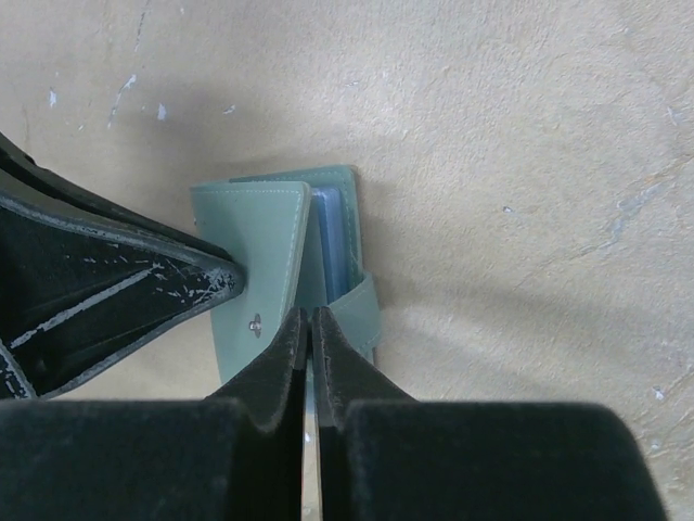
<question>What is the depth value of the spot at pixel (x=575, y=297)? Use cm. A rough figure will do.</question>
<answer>Depth: 17 cm.</answer>
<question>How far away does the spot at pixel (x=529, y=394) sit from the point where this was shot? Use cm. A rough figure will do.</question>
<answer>About 18 cm.</answer>
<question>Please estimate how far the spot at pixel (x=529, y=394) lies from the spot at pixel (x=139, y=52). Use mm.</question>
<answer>Roughly 216 mm in a straight line.</answer>
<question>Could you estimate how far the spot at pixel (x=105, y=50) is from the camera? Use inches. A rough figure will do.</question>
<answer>8 in.</answer>
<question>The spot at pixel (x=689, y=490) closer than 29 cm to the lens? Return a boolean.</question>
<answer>true</answer>
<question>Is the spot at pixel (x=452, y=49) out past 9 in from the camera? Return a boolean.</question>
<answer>false</answer>
